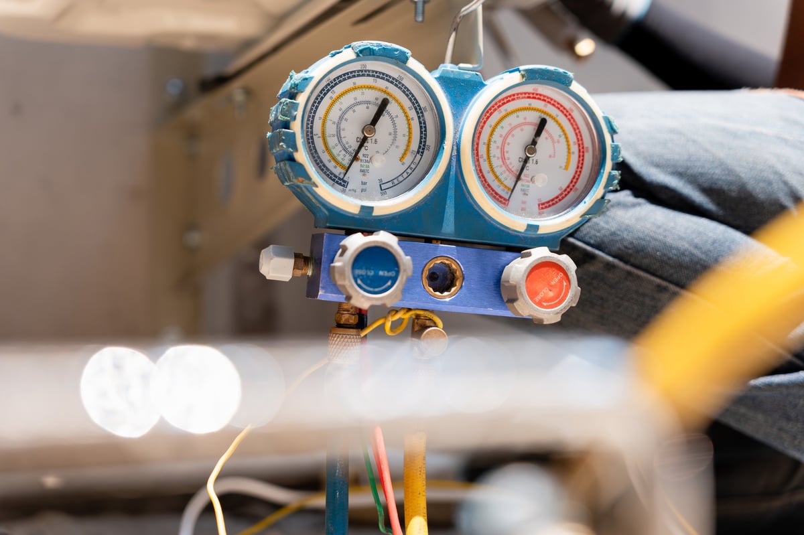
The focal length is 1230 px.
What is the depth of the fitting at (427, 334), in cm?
65.8
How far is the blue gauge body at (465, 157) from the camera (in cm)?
65.6
